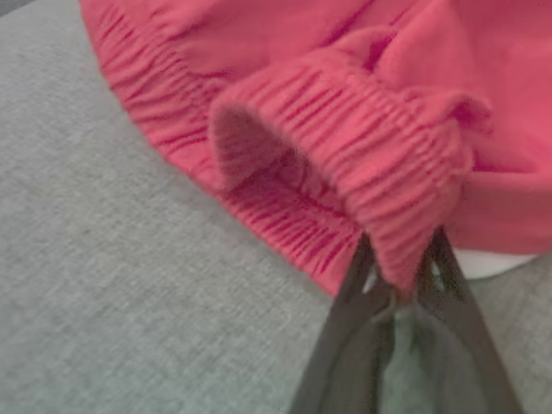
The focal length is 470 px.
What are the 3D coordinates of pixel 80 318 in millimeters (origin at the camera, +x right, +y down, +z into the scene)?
(-43, 25, 120)

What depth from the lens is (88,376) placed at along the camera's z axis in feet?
0.364

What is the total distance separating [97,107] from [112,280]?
0.072 metres

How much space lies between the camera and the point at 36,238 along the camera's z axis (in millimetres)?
139

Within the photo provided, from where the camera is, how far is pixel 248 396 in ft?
0.329

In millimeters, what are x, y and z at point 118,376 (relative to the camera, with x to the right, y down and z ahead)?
(-32, 35, 109)

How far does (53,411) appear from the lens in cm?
10.8

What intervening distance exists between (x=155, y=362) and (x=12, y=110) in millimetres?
114

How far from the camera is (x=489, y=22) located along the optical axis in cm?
12.7

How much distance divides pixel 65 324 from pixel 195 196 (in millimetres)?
42

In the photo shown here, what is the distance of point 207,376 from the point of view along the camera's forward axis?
4.13 inches

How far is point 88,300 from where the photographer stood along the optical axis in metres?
0.123

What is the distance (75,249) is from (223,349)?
0.050m

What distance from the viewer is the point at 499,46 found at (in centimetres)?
12.9

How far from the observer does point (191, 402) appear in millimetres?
102

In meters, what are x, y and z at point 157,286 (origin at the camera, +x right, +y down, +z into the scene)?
(-0.027, 0.019, 0.122)
